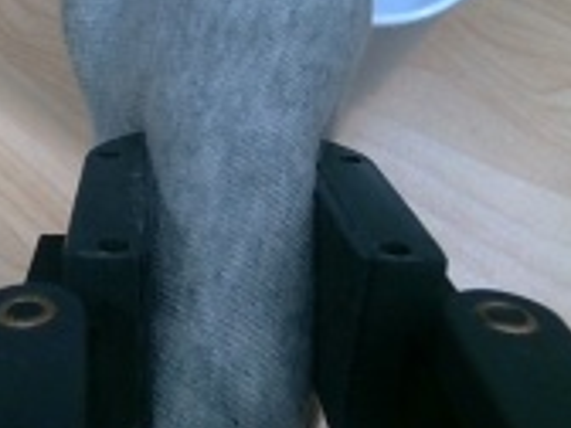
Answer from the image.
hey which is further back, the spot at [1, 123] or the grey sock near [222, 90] spot at [1, 123]
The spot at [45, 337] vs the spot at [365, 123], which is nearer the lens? spot at [45, 337]
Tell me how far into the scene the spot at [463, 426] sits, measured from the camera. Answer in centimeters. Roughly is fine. 7
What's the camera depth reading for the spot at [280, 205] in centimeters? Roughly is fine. 9
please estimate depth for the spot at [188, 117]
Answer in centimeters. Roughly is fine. 9
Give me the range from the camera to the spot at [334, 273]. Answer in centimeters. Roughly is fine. 8
